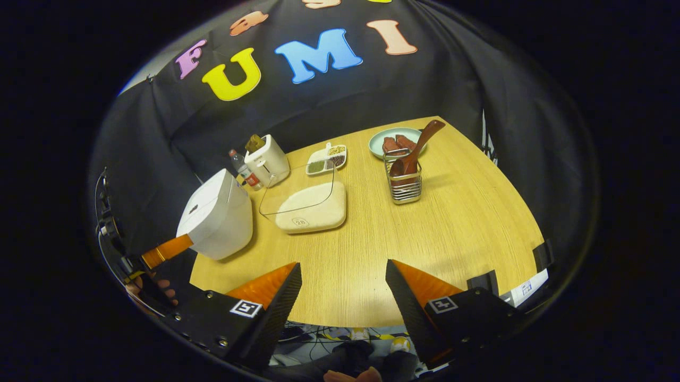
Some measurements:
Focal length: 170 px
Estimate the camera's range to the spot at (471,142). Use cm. Maybe 41.3 cm.
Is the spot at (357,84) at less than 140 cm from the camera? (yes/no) yes
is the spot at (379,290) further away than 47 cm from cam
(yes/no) no
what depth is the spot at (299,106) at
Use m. Roughly 0.684 m from the viewpoint.
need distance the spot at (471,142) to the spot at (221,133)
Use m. Approximately 1.140 m.
